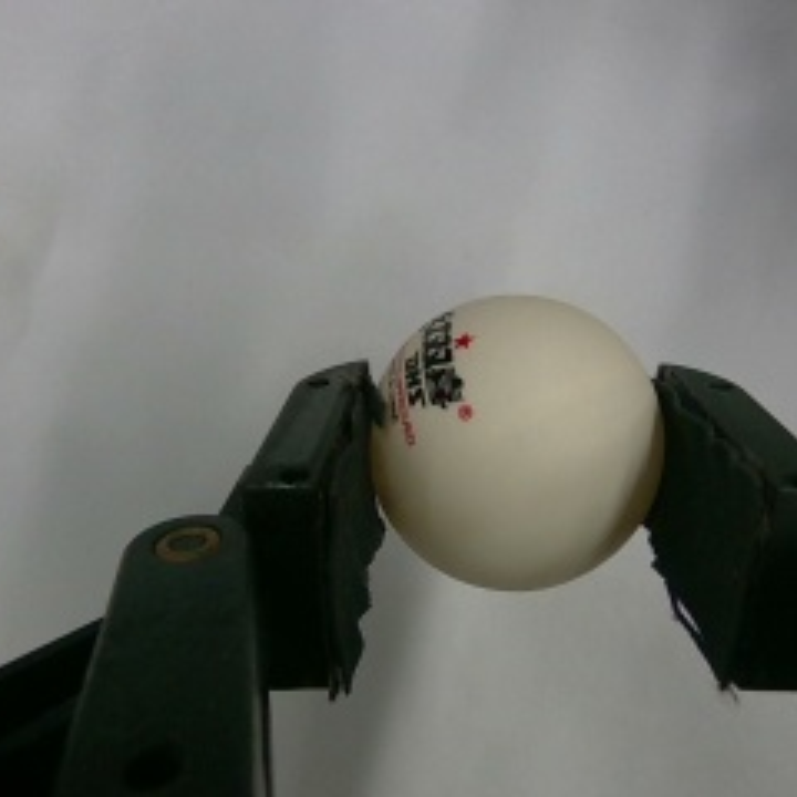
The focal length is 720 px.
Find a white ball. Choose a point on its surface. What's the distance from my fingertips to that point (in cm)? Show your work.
Where the fingertips would meet: pixel (506, 446), depth ≈ 11.4 cm
White ball: pixel (519, 436), depth ≈ 7.9 cm
Ahead = object depth - fingertip depth = 7.9 - 11.4 = -3.5 cm
Right of the fingertips ≈ -0.1 cm
Down from the fingertips ≈ -0.3 cm
Total distance = sqrt(ahead^2 + right^2 + down^2) = sqrt((-3.5)^2 + (-0.1)^2 + (-0.3)^2) = 3.5 cm
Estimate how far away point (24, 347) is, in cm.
17.9
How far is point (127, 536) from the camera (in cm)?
17.5
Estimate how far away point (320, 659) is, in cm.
8.1
